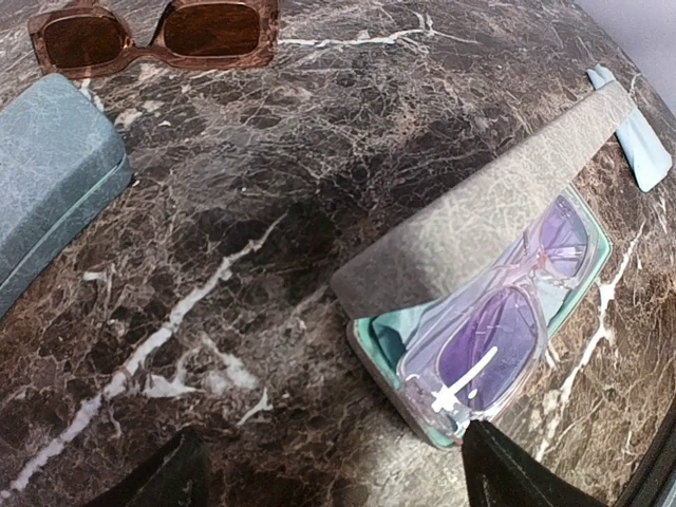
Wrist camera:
To center the gripper on the blue-grey case at <64, 163>, go left or right?
=> left
Given the gripper's current pointing direction, how far ahead of the fingertips is the blue-grey case at <64, 163> (centimeters)?
=> 4.9
Point the gripper at the blue-grey case at <64, 163>: going by the camera picture, up or down?
=> up
